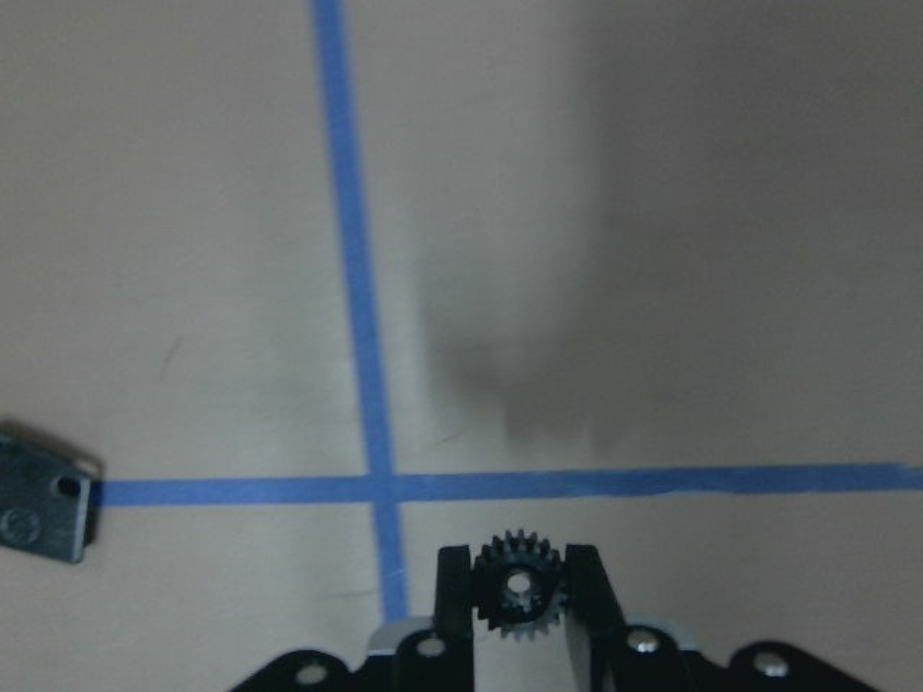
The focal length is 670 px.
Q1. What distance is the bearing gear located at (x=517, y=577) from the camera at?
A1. Maybe 15 cm.

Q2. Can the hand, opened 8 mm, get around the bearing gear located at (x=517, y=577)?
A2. no

